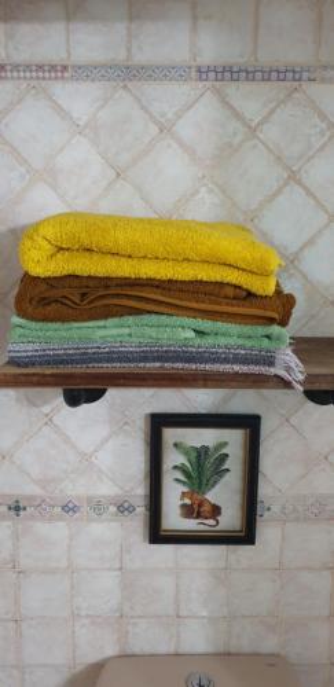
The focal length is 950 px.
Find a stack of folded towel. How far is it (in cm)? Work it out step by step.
Location: (151, 296)
Endpoints: (19, 287), (292, 309)
Span in the image = √((292 - 19)² + (309 - 287)²) = 274 px
Physical span ≈ 45.5 cm
Distance = focal length × physical span / span in the image = 950 × 45.5 / 274 = 157.8 cm
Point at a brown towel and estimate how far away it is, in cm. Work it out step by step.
Location: (145, 301)
Endpoints: (18, 296), (293, 307)
Span in the image = √((293 - 18)² + (307 - 296)²) = 275 px
Physical span ≈ 45.8 cm
Distance = focal length × physical span / span in the image = 950 × 45.8 / 275 = 158.2 cm
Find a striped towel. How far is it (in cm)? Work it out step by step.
Location: (162, 359)
Endpoints: (8, 351), (300, 364)
Span in the image = √((300 - 8)² + (364 - 351)²) = 292 px
Physical span ≈ 49.2 cm
Distance = focal length × physical span / span in the image = 950 × 49.2 / 292 = 160.1 cm
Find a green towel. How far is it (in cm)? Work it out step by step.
Location: (150, 331)
Endpoints: (13, 329), (287, 337)
Span in the image = √((287 - 13)² + (337 - 329)²) = 274 px
Physical span ≈ 46.0 cm
Distance = focal length × physical span / span in the image = 950 × 46.0 / 274 = 159.5 cm
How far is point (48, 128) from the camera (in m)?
1.826
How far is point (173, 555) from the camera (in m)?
2.023
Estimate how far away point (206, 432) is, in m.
1.945
